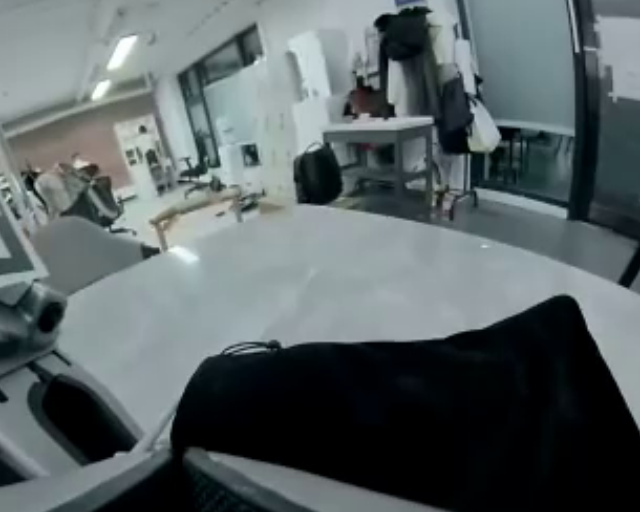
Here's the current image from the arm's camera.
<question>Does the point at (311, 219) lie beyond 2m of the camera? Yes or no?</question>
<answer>no</answer>
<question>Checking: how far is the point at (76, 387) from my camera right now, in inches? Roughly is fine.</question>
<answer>5in</answer>
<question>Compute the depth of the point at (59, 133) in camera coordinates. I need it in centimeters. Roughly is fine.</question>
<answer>385cm</answer>
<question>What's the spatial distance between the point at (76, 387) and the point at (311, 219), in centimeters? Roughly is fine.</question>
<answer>59cm</answer>
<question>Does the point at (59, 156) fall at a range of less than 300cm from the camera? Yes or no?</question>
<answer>no</answer>
